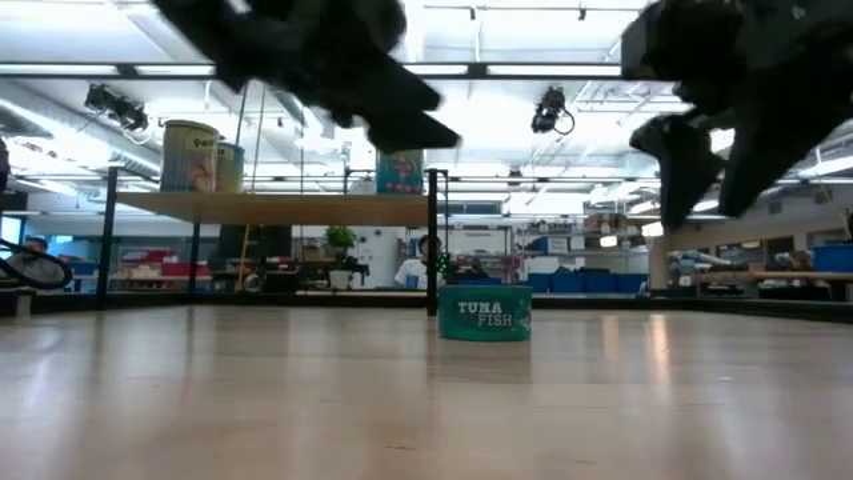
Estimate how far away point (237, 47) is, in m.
0.365
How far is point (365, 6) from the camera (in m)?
0.337
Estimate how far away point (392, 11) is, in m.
0.356
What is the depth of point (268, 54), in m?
0.353
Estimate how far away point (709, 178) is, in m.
0.318
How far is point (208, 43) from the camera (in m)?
0.383
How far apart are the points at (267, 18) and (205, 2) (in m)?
0.051
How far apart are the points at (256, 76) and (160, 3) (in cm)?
8.9
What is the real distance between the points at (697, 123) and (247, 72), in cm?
37.0
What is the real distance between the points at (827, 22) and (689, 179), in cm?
13.2
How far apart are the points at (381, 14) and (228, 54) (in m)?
0.138
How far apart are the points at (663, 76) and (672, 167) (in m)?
0.064
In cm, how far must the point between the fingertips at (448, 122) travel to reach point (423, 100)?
4.2
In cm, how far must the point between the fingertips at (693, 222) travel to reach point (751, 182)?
4.3
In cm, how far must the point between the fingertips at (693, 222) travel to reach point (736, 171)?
4.5
